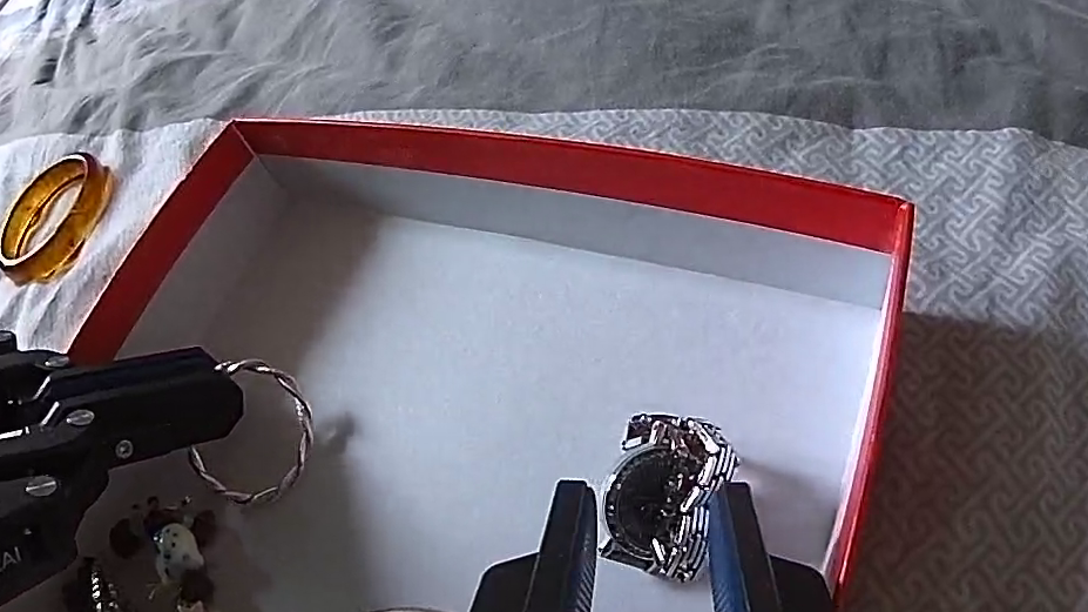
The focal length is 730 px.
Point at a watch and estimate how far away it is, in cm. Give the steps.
Location: (670, 470)
Opposite edges: (640, 566), (690, 418)
Span in pixels = sqrt((690 - 640)^2 + (566 - 418)^2) = 156 px
Real span: about 3.2 cm
Depth = focal length * real span / span in pixels = 730 * 3.2 / 156 = 15.0 cm
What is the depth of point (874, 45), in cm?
23.2
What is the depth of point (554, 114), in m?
0.228
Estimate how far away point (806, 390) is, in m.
0.160
